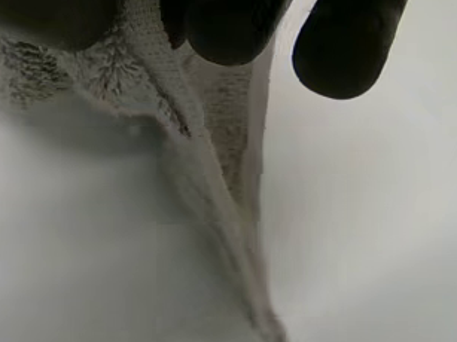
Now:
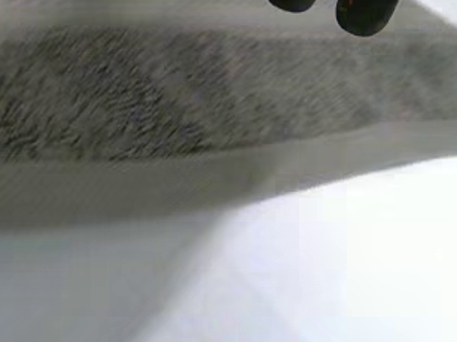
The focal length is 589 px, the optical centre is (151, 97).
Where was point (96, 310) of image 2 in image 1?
[141, 314]
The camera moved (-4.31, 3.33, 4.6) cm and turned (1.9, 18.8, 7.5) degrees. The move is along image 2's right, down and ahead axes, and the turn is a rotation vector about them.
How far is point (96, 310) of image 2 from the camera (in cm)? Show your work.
In image 1: (141, 314)
Lens distortion: small
Corrected for the turn = (141, 314) rotated by (-1.9, -18.8, -7.5) degrees = (-29, 362)
Disparity in x = -29 - 96 = -125 px
Pixels from centre = -29 - 151 = -180 px
Depth = (focal length · move right - pixels from centre · move ahead) / disparity = (589 · (-4.31) - (-180) · 4.6) / (-125) = (-2538.59 - (-828)) / (-125) = -1710.59 / (-125) = 13.7 cm
